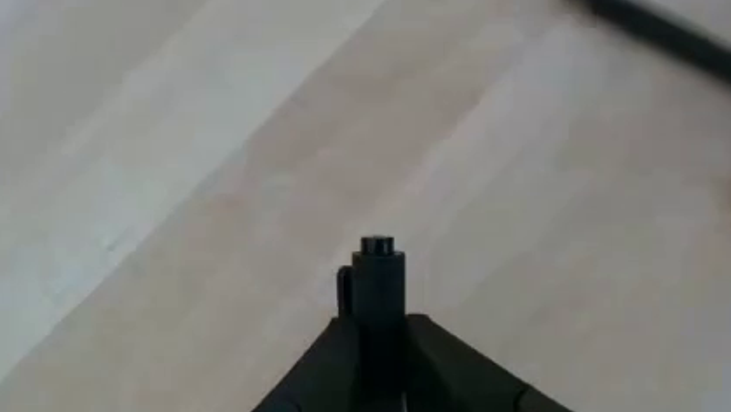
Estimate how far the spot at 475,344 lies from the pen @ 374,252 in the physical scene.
~3.5 inches
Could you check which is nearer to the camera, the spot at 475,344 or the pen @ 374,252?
The pen @ 374,252
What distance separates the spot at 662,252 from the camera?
~7.3 inches
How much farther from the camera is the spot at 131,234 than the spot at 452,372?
~3.9 inches
